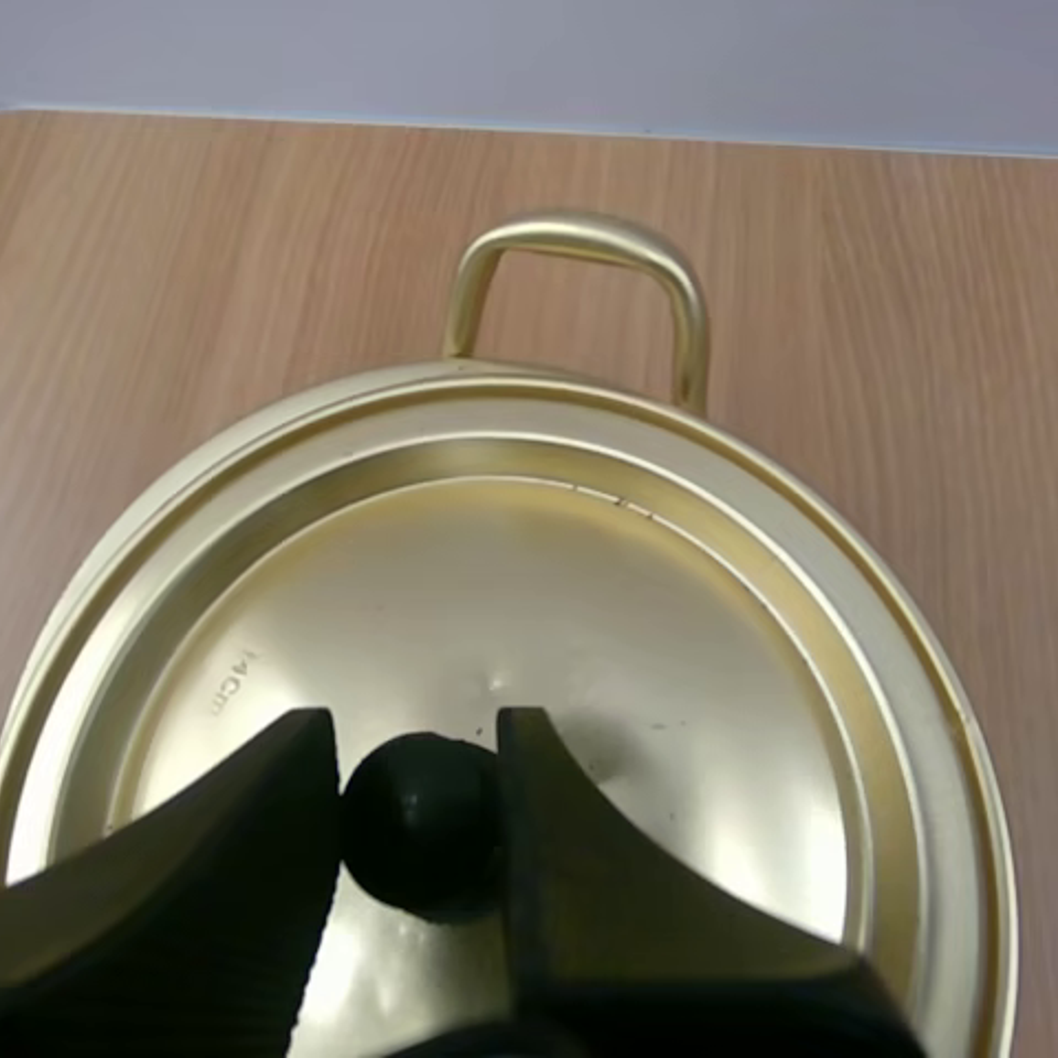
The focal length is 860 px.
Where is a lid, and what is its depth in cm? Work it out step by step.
Pixel: (428, 545)
Edges: (115, 525), (949, 668)
Size in the image = sqrt((949 - 115)**2 + (668 - 525)**2) = 846 px
True size ~ 15.4 cm
Distance = focal length * true size / size in the image = 860 * 15.4 / 846 = 15.7 cm
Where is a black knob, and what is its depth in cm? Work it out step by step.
Pixel: (422, 849)
Edges: (420, 735), (420, 915)
Size in the image = 915 - 735 = 180 px
True size ~ 2.4 cm
Distance = focal length * true size / size in the image = 860 * 2.4 / 180 = 11.5 cm
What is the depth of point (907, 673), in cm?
14.5
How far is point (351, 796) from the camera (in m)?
0.121
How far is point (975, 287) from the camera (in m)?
0.253
